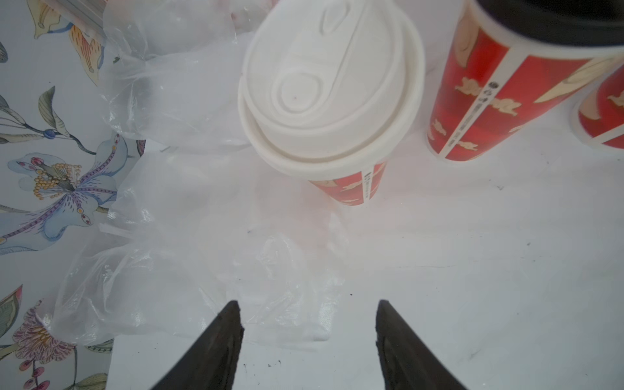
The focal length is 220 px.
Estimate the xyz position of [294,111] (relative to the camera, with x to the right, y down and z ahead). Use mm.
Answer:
(-6, -30, 90)

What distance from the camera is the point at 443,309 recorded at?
8.13 inches

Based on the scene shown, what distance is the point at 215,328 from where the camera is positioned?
78 millimetres

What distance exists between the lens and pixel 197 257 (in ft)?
0.967

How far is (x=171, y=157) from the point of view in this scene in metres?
0.346

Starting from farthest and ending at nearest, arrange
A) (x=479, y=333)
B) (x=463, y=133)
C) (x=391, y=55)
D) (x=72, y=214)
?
(x=72, y=214) > (x=479, y=333) > (x=463, y=133) > (x=391, y=55)

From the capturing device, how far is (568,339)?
179 mm

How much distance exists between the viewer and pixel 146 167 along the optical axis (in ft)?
1.179

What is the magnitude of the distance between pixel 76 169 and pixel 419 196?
50.7 centimetres

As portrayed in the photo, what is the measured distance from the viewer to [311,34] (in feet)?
0.302

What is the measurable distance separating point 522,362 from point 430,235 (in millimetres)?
115

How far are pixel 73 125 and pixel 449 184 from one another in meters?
0.546

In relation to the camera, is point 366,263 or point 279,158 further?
point 366,263

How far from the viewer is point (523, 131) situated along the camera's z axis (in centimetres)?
21.8

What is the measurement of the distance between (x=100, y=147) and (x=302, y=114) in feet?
1.551

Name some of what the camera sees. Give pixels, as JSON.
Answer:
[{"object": "crumpled plastic carrier bag", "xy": [162, 243]}]

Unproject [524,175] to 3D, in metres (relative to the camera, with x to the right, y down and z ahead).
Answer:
(0.207, -0.013, 0.210)

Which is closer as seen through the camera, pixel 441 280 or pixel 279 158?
pixel 279 158
